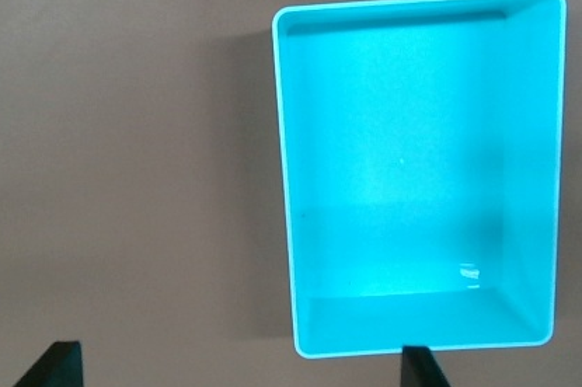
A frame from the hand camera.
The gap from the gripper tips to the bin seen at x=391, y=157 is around 395 mm.
